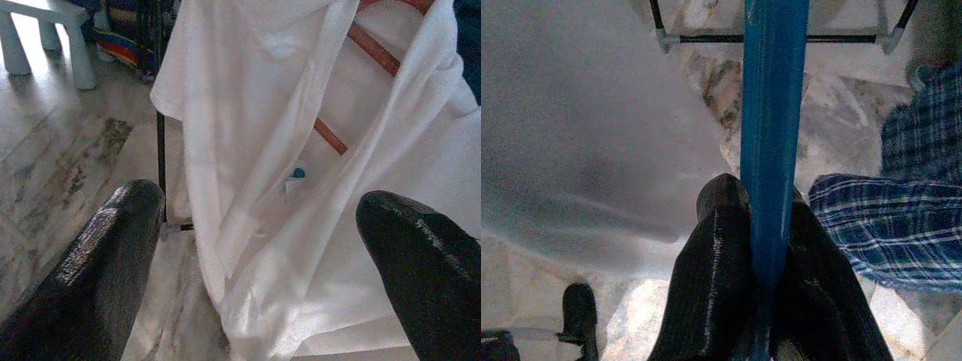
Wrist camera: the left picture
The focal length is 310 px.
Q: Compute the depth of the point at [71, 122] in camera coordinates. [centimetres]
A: 110.3
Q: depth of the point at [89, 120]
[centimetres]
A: 113.0
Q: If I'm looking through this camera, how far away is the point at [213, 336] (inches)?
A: 29.7
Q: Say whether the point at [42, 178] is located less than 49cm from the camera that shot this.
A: no
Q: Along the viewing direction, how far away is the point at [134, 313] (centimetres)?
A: 8.1
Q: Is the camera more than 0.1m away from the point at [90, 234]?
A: no
